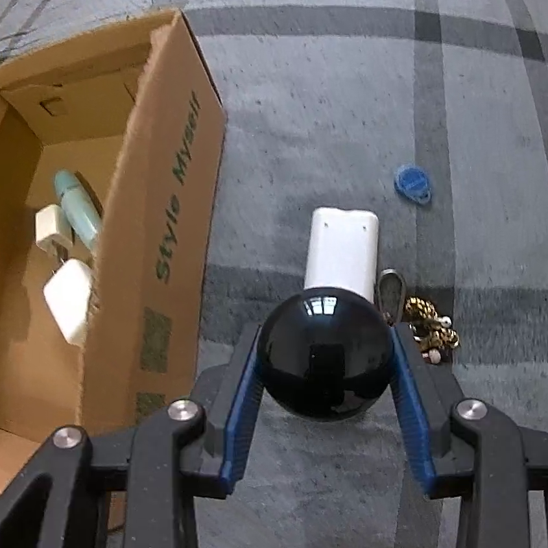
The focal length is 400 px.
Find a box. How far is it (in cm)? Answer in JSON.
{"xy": [154, 185], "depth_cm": 19.5}
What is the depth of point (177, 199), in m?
0.224
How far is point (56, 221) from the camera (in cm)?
26.3
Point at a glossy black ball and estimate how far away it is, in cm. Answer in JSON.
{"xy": [329, 353], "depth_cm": 9.4}
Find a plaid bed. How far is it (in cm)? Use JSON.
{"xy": [497, 107], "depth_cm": 32.1}
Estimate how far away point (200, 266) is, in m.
0.260
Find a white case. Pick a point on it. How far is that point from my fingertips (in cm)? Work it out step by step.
Where the fingertips would meet: pixel (331, 342), depth ≈ 12.9 cm
White case: pixel (342, 250), depth ≈ 26.2 cm
Ahead = object depth - fingertip depth = 26.2 - 12.9 = 13.3 cm
Right of the fingertips ≈ 0.8 cm
Down from the fingertips ≈ -2.5 cm
Total distance = √(ahead² + right² + down²) = √(13.3² + 0.8² + (-2.5)²) = 13.6 cm
